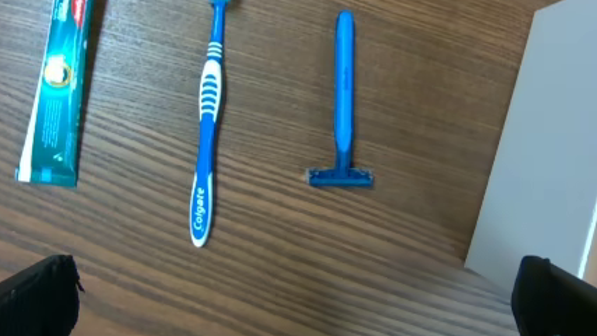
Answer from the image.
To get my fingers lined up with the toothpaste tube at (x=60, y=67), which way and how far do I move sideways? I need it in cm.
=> Roughly 14.1 cm left.
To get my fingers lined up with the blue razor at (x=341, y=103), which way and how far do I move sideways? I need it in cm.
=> Roughly 2.8 cm right.
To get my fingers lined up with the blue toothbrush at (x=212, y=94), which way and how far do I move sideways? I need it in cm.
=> Roughly 5.3 cm left.
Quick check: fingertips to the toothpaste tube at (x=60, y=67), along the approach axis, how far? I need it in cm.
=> About 18.3 cm along the axis.
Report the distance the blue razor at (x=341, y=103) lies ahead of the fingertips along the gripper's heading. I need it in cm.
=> About 19.4 cm along the axis.
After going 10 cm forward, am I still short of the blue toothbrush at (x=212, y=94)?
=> Yes.
